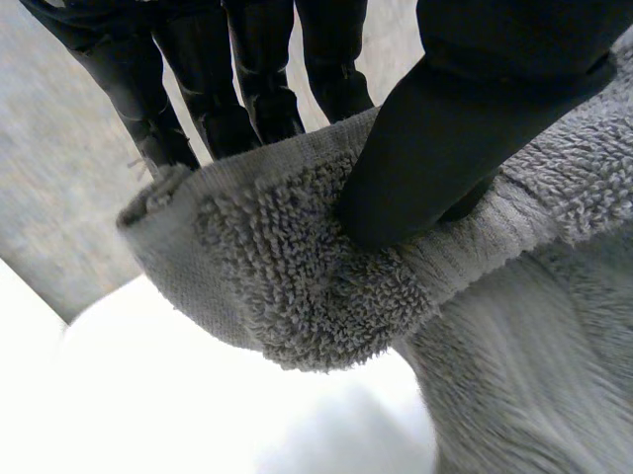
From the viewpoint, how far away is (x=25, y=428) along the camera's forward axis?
1.440 ft

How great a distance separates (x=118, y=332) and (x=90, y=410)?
141 millimetres

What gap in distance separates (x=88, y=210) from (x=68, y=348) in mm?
213

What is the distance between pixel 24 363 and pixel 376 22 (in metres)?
0.76

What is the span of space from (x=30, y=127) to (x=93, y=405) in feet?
1.33

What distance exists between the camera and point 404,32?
28.33 inches

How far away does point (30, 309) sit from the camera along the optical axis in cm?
57.7

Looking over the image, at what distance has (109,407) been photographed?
1.395 feet

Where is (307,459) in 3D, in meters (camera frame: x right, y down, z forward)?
(-0.009, 0.186, 0.326)

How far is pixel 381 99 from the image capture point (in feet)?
2.44

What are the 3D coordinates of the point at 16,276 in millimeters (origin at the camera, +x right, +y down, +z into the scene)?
(-463, 55, 592)

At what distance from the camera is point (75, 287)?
25.54 inches

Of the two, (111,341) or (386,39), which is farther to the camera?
(386,39)

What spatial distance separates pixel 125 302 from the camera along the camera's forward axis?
0.62 m

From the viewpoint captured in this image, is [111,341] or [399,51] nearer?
[111,341]

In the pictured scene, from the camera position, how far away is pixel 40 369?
51.6 centimetres

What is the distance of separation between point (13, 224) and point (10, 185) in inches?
2.41

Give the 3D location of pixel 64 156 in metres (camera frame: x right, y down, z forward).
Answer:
(-0.383, -0.127, 0.584)

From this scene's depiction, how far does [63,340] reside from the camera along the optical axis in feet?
1.95

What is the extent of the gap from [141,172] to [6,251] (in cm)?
23.6
